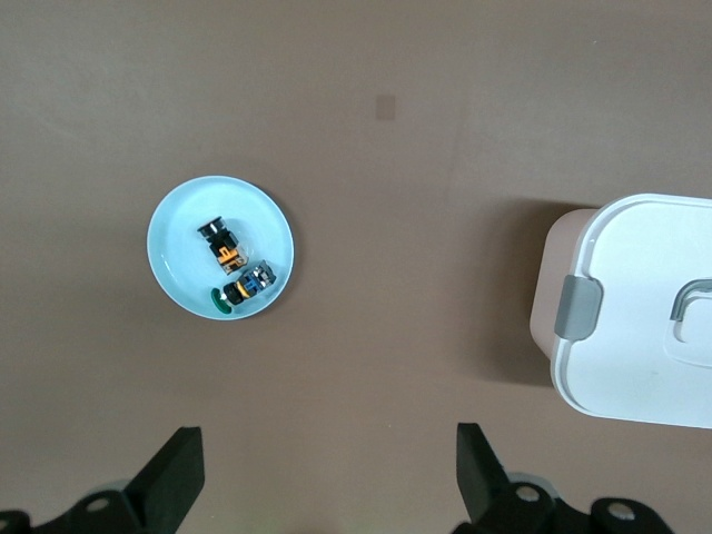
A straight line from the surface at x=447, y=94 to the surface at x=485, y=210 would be 0.153 meters long.
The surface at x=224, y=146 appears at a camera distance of 0.538 meters.
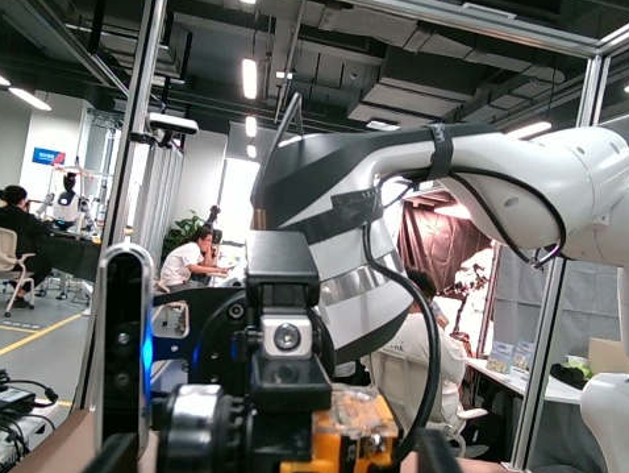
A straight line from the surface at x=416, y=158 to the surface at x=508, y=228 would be 0.113 meters long.
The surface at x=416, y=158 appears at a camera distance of 0.401 meters.
